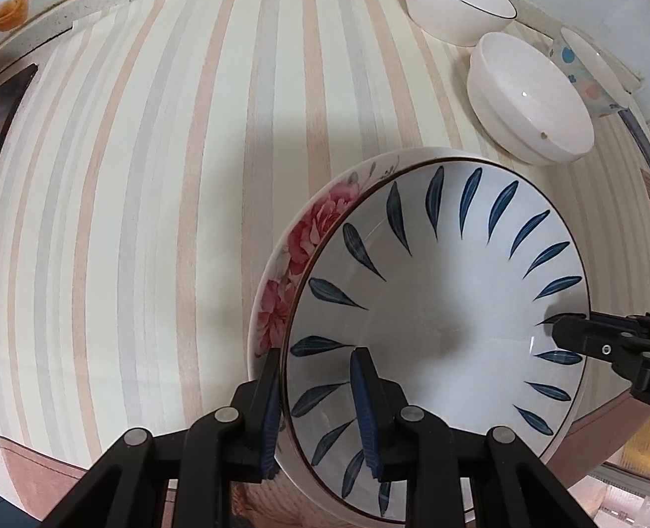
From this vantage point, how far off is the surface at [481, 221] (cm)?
About 15.4 cm
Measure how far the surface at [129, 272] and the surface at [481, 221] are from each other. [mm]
About 213 mm
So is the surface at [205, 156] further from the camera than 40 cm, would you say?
No
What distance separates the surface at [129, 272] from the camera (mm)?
About 164 mm
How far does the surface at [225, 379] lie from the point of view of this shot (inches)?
About 6.3 in
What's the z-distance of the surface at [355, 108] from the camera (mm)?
About 198 mm
